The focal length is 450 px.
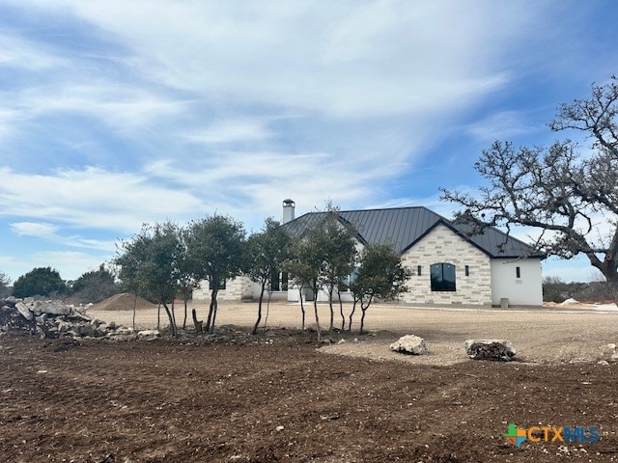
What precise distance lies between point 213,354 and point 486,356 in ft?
23.1

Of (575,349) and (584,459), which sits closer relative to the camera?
(584,459)

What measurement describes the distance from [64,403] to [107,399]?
2.17ft

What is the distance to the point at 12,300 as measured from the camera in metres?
20.8

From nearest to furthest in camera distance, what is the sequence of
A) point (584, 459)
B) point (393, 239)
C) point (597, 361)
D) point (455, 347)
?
point (584, 459) < point (597, 361) < point (455, 347) < point (393, 239)

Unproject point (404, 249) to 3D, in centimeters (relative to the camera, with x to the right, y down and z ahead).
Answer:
(681, 128, 3200)

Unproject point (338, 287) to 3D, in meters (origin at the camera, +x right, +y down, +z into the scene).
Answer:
(1.04, 1.99, 15.75)

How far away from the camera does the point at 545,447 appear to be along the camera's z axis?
501 centimetres

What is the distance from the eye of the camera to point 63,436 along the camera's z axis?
576 centimetres

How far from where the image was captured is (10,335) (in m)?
16.1

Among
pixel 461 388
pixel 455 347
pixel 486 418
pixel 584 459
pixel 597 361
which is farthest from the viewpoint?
pixel 455 347

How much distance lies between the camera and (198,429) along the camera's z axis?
19.1 feet

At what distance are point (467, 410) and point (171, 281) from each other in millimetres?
11976

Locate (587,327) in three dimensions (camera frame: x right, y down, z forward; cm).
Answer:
(971, 335, 1558)

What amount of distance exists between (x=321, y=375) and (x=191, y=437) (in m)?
3.89

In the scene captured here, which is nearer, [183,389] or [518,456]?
[518,456]

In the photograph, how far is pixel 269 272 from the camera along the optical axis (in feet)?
54.8

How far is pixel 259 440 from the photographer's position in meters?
5.37

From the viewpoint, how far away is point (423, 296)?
103 ft

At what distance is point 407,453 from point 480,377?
14.3ft

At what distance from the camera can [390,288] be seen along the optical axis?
1568 cm

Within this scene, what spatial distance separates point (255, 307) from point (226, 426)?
24.4 meters

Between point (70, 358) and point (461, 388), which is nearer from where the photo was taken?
point (461, 388)
